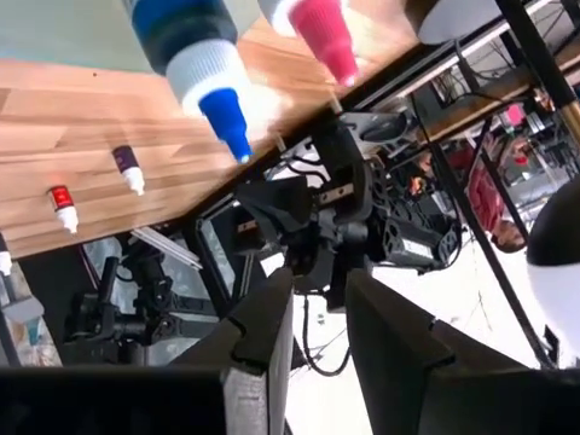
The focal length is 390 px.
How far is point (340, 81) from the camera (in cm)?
11.4
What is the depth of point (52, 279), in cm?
151.6
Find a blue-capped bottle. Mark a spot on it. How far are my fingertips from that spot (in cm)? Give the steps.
Where the fingertips would meet: at (325, 289), depth: about 11.0 cm
Blue-capped bottle: at (185, 30), depth: about 13.0 cm
Ahead = object depth - fingertip depth = 13.0 - 11.0 = 2.0 cm
Right of the fingertips: about -4.5 cm
Down from the fingertips: about -8.3 cm
Distance = sqrt(ahead^2 + right^2 + down^2) = sqrt(2.0^2 + (-4.5)^2 + (-8.3)^2) = 9.7 cm
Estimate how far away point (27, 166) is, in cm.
32.7
